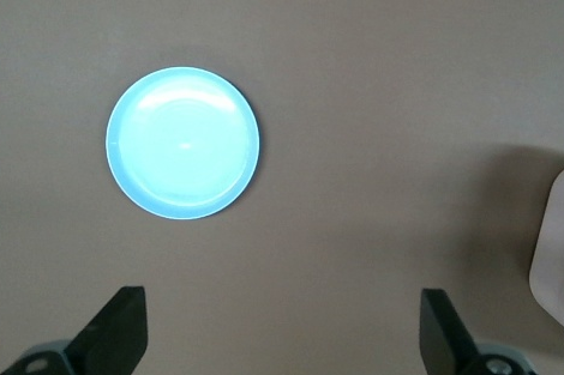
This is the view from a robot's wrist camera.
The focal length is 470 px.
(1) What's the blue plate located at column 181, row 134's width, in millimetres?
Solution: 185 millimetres
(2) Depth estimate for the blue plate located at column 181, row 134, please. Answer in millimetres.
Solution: 573 millimetres
